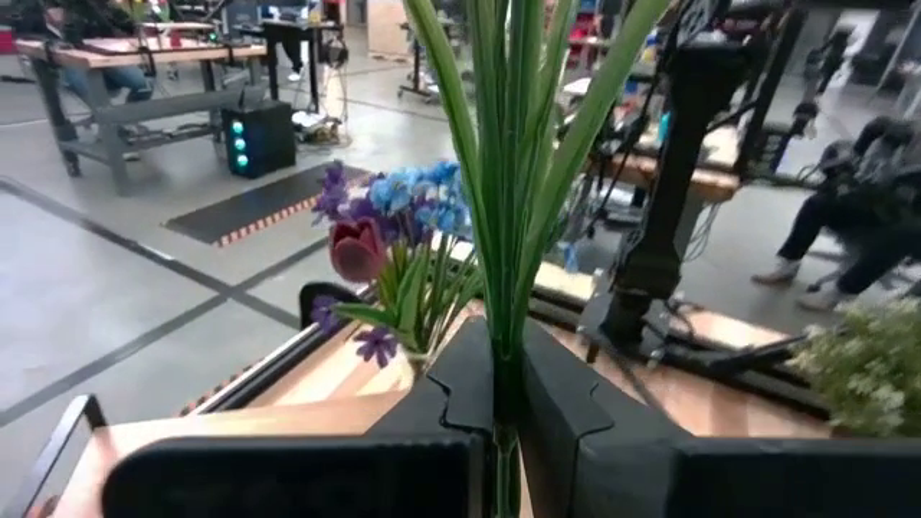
the maroon tulip_width (centimeters): 3
distance camera to the maroon tulip (centimeters): 29
